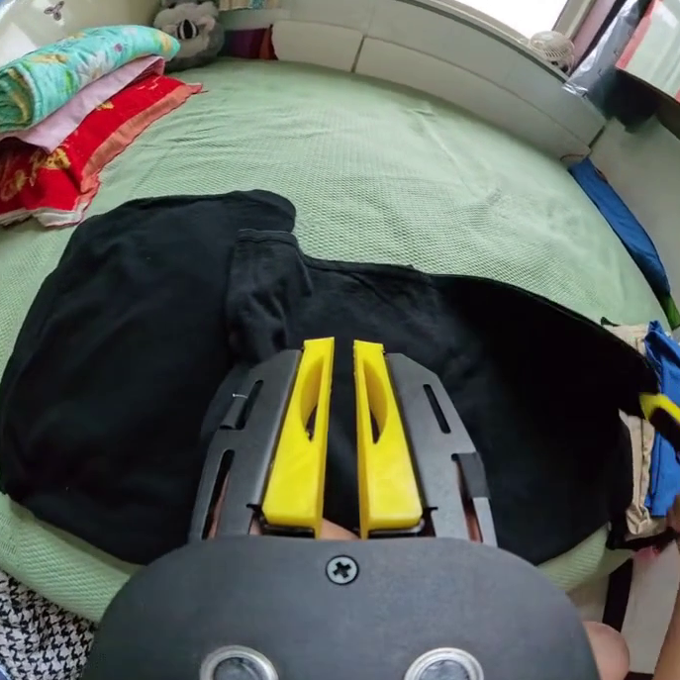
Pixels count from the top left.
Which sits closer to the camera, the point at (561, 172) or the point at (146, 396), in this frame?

the point at (146, 396)

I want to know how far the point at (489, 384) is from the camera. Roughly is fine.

38 centimeters

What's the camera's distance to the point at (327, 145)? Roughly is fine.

62 centimeters

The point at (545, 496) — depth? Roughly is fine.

32 centimeters

